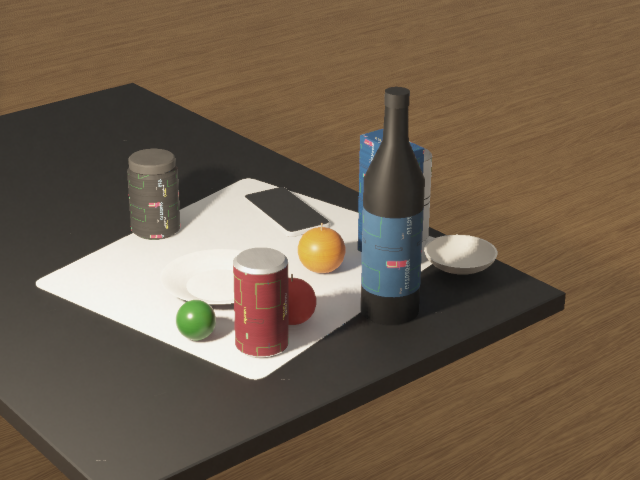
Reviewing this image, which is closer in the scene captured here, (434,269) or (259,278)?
(259,278)

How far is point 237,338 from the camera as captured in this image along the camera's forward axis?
1.574 meters

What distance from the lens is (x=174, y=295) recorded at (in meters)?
1.674

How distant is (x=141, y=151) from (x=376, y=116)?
8.054ft

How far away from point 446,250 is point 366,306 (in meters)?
0.213

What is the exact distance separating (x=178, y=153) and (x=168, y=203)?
0.328 meters

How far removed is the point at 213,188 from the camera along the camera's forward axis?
2.024 meters

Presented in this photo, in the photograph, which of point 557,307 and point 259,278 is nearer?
point 259,278

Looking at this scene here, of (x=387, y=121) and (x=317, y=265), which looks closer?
(x=387, y=121)

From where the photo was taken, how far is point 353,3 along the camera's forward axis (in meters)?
5.423

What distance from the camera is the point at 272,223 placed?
1.902 m

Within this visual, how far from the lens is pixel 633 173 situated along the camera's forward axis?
384.2 cm

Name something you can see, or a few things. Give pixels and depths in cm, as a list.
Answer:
- phone (285, 211): 192.8 cm
- jar (153, 194): 181.9 cm

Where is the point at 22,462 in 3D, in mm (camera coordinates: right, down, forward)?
(-586, 438, 2545)

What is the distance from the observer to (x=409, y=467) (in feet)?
8.328

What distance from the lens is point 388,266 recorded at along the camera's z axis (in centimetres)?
161.0

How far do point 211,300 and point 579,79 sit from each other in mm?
3153

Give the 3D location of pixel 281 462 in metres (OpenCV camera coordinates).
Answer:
(-0.076, 0.439, 2.550)
